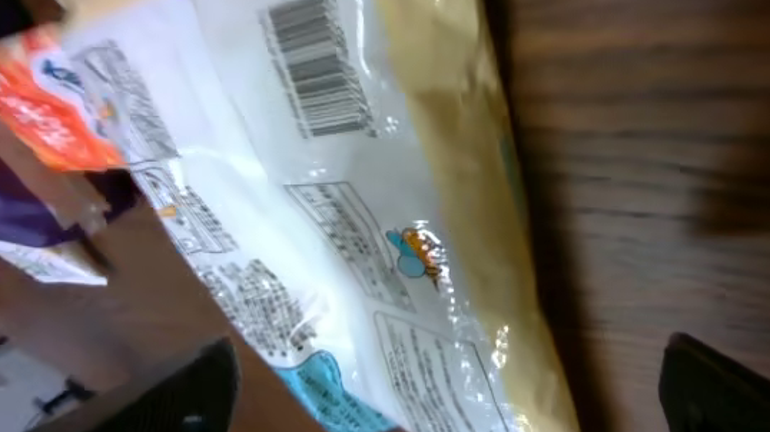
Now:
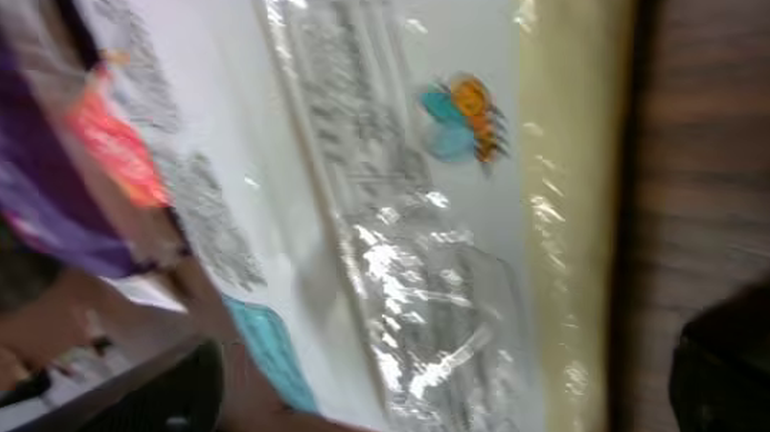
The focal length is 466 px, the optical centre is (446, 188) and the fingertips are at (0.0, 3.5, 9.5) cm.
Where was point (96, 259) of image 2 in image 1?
[14, 227]
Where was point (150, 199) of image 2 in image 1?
[73, 165]
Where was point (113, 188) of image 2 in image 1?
[29, 153]
